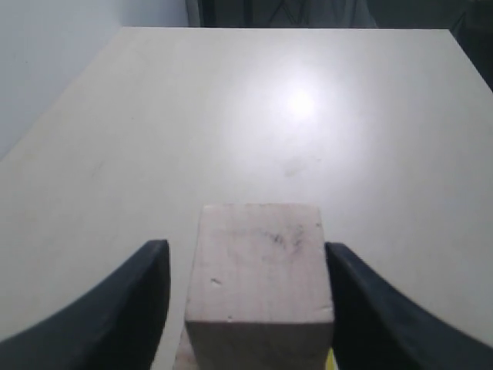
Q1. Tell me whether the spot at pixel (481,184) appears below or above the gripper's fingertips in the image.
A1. above

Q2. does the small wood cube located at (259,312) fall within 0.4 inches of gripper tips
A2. no

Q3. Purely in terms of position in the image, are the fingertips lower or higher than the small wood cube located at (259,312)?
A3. higher

